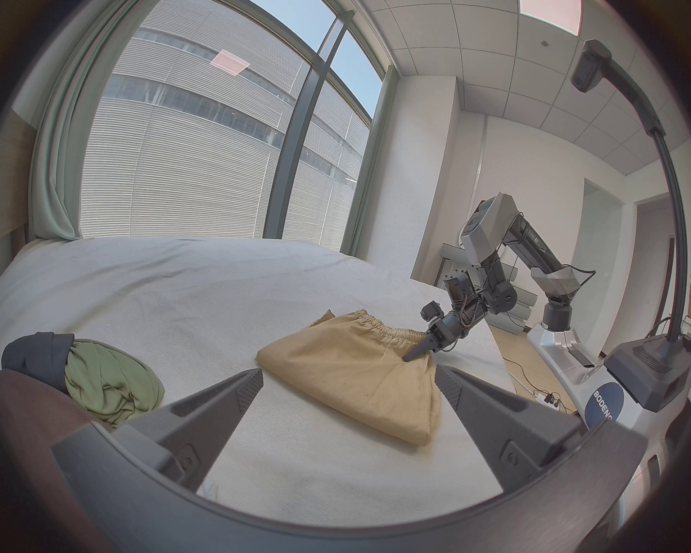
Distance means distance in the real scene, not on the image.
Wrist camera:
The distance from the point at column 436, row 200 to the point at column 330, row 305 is 2.1 m.
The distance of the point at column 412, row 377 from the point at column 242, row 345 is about 0.3 m.
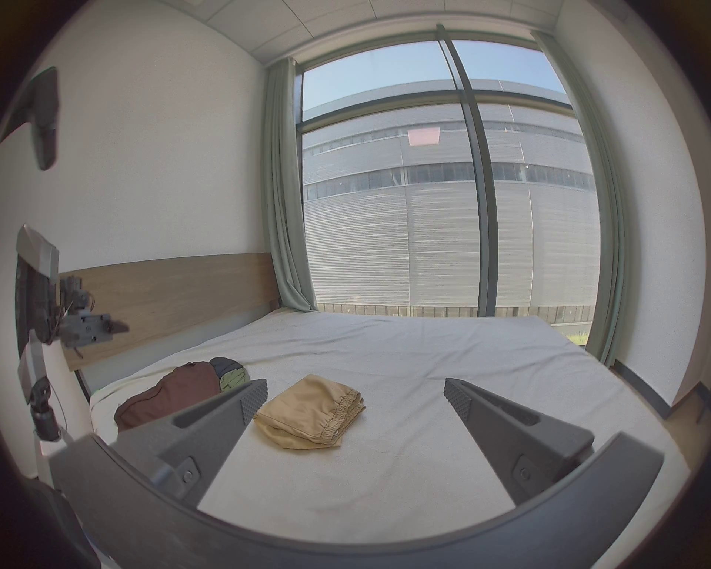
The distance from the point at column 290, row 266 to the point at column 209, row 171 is 0.9 m.
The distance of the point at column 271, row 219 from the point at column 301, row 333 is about 0.9 m.
